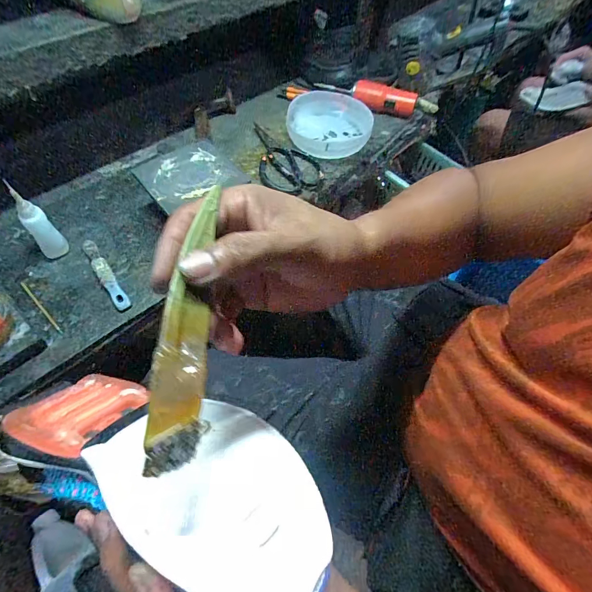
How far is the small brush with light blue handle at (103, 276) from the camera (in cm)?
46.9
